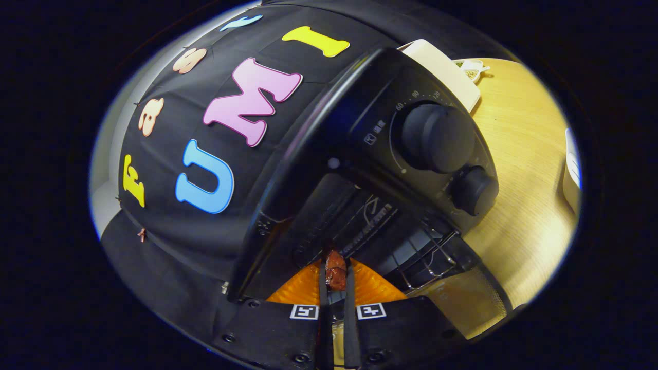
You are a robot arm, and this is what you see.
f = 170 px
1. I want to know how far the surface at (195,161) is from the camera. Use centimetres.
Maybe 51.4 centimetres.
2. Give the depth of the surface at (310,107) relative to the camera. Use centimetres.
51.9 centimetres from the camera.
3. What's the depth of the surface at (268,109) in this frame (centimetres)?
About 50.0 centimetres from the camera.
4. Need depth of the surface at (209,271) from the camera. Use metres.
0.640 metres or so.
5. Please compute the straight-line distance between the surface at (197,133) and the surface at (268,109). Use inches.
Just about 12.8 inches.
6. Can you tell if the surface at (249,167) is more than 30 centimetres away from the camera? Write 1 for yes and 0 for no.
1
